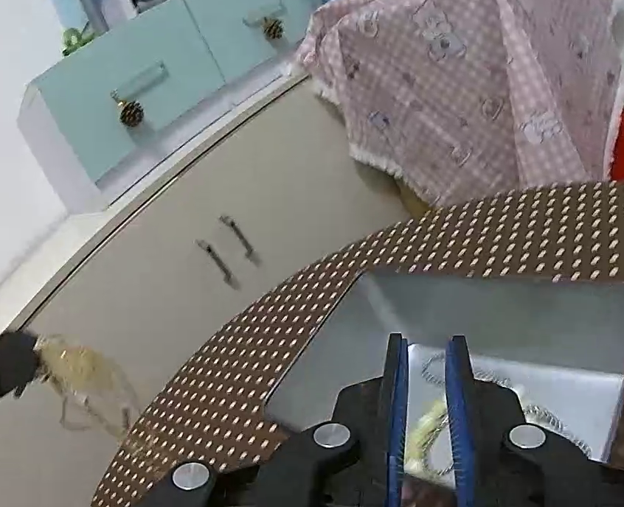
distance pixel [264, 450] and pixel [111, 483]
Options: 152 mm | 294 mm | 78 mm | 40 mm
152 mm
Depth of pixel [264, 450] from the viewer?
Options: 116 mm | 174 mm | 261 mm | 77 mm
261 mm
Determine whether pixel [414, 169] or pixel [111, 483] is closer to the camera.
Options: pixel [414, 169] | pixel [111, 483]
pixel [111, 483]
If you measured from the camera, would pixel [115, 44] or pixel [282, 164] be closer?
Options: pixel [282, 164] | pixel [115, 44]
pixel [115, 44]
